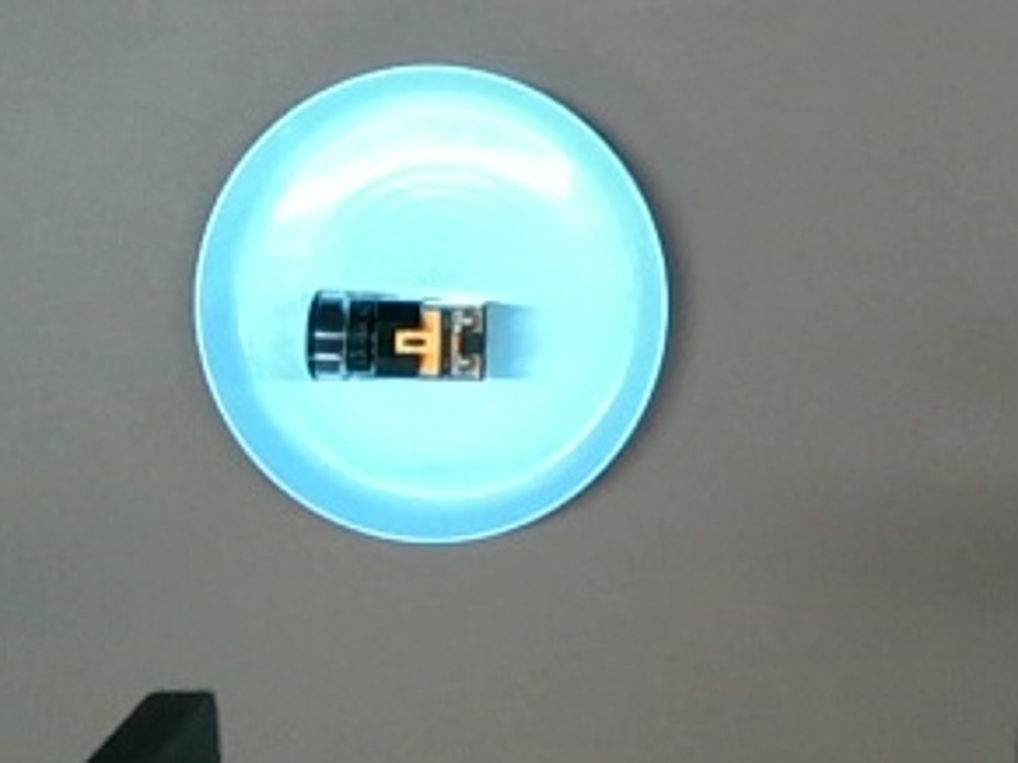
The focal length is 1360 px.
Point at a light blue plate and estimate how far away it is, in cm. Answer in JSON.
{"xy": [432, 176], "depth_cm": 53.9}
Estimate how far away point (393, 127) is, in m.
0.537
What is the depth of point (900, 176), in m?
0.537
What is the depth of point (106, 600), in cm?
55.3
